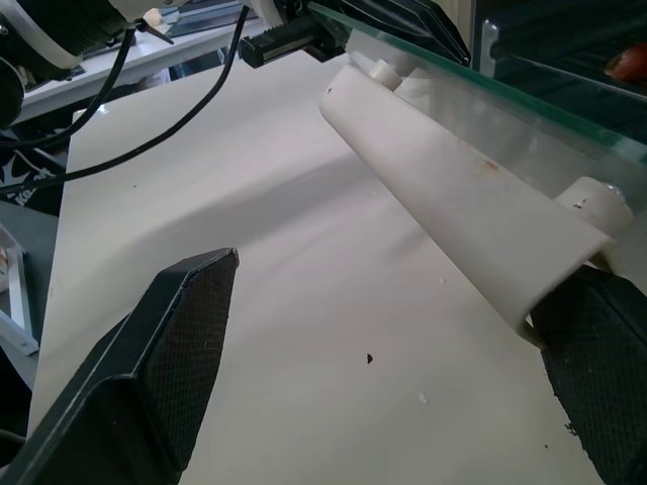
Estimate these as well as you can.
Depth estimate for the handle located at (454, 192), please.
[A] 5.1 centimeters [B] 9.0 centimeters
B
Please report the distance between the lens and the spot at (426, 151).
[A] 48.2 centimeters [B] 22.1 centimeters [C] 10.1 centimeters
C
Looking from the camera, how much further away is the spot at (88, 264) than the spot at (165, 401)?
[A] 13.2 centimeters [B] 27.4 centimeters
B
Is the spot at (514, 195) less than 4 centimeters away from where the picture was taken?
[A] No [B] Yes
A
